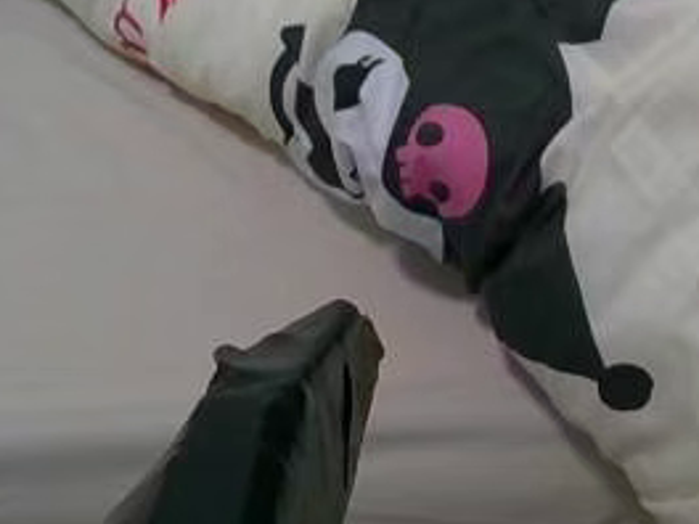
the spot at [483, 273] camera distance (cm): 37.6
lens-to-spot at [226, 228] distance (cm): 46.0
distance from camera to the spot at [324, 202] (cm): 46.0
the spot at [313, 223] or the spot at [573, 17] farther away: spot at [313, 223]
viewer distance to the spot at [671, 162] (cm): 32.0
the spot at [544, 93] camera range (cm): 34.6
